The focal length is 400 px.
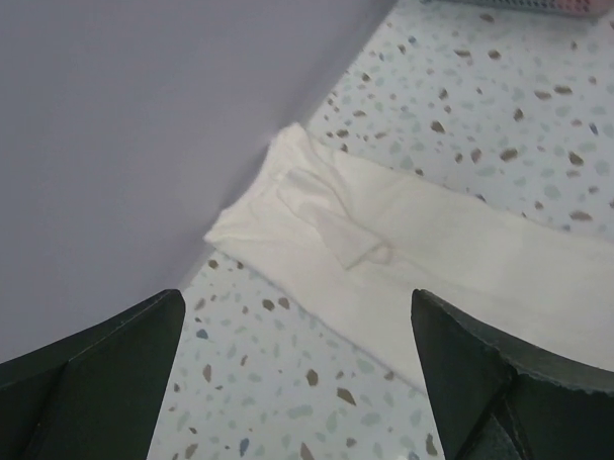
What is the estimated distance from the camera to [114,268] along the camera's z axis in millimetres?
504

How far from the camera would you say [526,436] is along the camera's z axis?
0.225 ft

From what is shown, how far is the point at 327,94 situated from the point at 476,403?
0.617m

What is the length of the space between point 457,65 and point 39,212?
0.567 m

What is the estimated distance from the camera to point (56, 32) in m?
0.361

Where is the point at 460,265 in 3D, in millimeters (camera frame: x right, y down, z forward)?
(174, 40, 440)

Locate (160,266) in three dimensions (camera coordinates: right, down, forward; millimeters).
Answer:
(-205, 51, 556)

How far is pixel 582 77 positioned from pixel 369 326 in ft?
1.345

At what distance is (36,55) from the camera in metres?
0.357

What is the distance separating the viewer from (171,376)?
1.717 feet

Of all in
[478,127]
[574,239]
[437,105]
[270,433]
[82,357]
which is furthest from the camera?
[437,105]

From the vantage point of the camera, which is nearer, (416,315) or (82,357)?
(82,357)

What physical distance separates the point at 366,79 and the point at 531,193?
1.036 feet

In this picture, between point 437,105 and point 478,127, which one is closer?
point 478,127

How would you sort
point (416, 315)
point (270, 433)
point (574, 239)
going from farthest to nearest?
point (270, 433) → point (574, 239) → point (416, 315)

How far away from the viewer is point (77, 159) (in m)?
0.419

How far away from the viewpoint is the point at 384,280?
466 mm

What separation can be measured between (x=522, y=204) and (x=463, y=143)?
11.5 cm

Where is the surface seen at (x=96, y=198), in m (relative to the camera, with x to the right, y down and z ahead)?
(-0.238, -0.035, 0.450)

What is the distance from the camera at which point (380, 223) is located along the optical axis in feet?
1.651

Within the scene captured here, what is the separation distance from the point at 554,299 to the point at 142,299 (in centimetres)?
51.0

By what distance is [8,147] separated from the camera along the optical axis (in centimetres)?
36.9

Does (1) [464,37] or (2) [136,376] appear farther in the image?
(1) [464,37]
